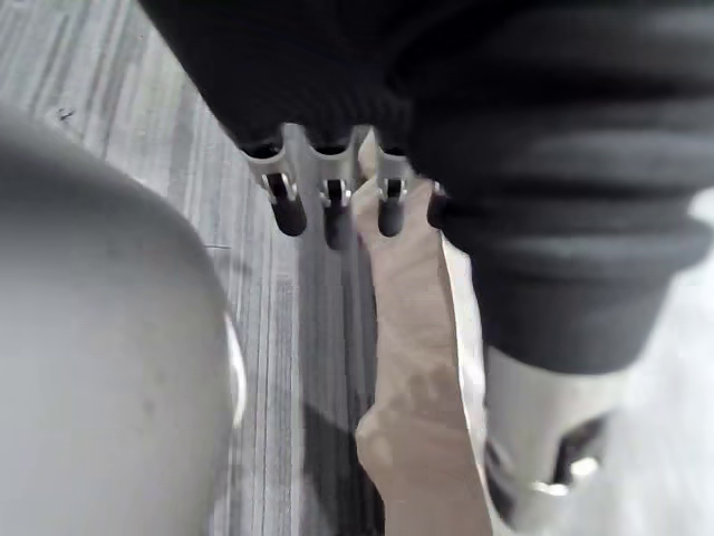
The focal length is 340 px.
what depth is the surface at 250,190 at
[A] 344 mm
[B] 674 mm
B
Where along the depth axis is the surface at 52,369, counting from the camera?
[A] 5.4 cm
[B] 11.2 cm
B
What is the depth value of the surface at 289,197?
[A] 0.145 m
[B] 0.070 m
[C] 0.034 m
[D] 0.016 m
A
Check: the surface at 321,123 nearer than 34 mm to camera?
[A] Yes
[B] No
B
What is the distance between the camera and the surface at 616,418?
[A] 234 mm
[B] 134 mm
B
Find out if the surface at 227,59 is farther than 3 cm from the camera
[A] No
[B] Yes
B
